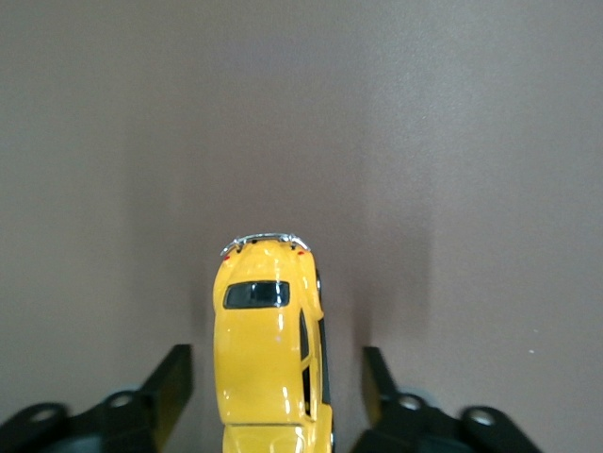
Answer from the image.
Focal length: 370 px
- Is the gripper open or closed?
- The gripper is open.
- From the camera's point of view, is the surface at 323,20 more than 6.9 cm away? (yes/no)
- Yes.
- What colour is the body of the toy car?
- Yellow
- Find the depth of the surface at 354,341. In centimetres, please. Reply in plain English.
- 16.4 cm or so.
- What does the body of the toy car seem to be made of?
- Glossy painted metal or plastic
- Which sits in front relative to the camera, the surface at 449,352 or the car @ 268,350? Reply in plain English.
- The car @ 268,350 sits closer.
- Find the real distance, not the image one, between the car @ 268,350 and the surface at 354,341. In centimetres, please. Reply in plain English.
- Somewhere around 5.5 cm.
